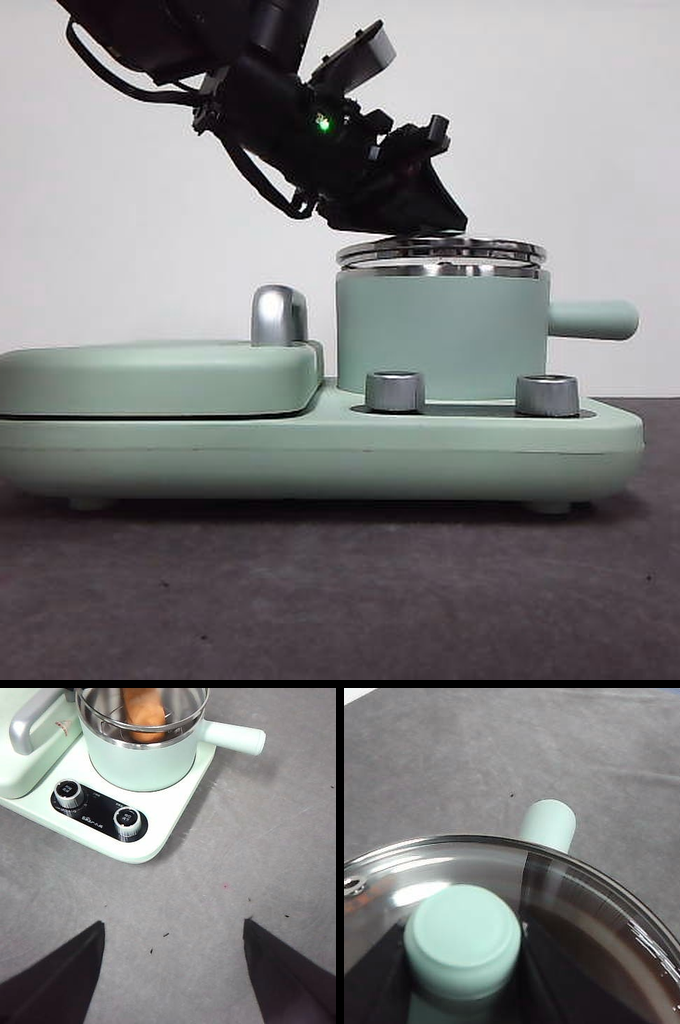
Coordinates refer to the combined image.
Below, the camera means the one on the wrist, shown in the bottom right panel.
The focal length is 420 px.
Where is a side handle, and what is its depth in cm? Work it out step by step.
Position in the image: (548, 825)
Endpoints: (525, 815), (574, 830)
Apparent span = sqrt((574 - 525)^2 + (830 - 815)^2) = 51 px
Real span: about 3.1 cm
Distance = focal length * real span / apparent span = 420 * 3.1 / 51 = 25.5 cm
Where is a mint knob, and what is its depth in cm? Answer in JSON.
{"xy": [461, 940], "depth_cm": 10.4}
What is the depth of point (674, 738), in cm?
56.9
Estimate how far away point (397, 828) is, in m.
0.42
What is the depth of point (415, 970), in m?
0.10
